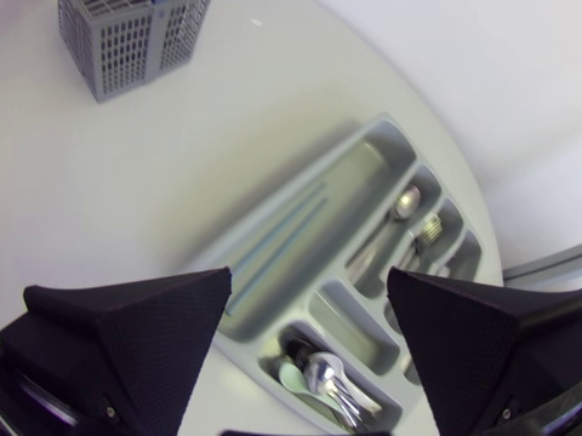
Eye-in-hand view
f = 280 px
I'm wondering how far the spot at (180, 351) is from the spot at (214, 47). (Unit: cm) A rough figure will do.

That's roughly 41 cm.

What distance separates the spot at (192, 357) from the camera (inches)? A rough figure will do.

Approximately 3 in.

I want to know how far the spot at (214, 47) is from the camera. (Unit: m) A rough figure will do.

Looks like 0.34 m.

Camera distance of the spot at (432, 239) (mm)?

377 mm from the camera.

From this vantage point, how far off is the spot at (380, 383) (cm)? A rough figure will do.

About 23 cm from the camera.

